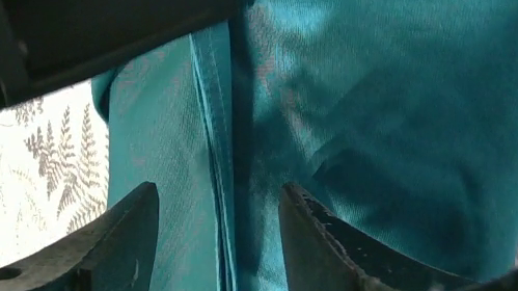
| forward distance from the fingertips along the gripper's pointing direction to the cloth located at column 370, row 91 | 0.01 metres |
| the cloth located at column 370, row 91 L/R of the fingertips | right |
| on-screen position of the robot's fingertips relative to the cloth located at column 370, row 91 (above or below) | below |
